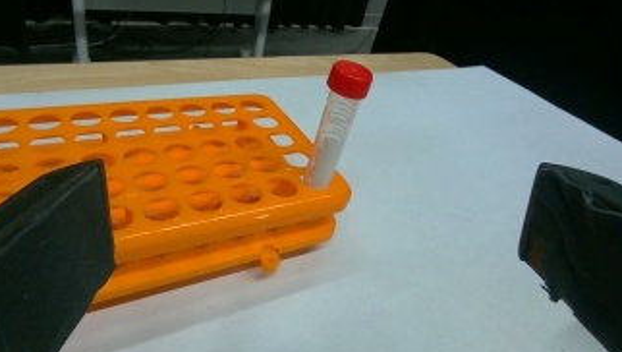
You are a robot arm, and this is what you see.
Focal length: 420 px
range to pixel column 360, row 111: 44.5 centimetres
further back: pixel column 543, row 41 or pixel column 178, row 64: Pixel column 543, row 41
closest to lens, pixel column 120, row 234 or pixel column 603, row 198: Pixel column 603, row 198
